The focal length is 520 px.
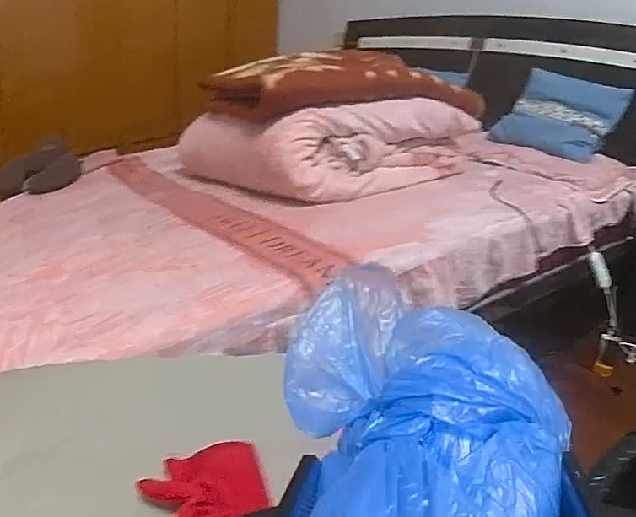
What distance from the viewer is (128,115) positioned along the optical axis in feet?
10.18

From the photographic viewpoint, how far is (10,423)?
44.6cm

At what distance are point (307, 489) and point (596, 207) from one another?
4.996ft

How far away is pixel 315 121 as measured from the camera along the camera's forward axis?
46.68 inches

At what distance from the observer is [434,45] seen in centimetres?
231.5

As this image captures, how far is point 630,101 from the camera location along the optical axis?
1524 mm

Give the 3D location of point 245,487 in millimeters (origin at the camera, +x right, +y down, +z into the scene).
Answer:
(-60, 165, 354)

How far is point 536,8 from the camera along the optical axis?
186.2cm

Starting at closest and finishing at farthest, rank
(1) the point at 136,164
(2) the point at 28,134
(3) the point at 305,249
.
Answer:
(3) the point at 305,249
(1) the point at 136,164
(2) the point at 28,134

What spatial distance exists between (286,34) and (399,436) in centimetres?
369.1

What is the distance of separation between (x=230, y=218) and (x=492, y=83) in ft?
4.74

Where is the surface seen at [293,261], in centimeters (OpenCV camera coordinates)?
(-4.5, 0.4, 94.2)

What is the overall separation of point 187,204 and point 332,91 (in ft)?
1.48

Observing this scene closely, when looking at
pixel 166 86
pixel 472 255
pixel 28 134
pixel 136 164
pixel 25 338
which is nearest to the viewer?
pixel 25 338

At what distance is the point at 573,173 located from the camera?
1.47 metres

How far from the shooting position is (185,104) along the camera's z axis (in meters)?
3.31

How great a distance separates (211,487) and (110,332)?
452 millimetres

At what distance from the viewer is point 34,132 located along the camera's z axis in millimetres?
2760

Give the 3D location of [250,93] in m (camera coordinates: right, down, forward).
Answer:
(-0.173, -0.392, 1.184)

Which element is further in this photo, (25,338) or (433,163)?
(433,163)

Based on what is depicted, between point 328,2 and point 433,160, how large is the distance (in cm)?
206.0

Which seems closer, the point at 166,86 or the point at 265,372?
the point at 265,372
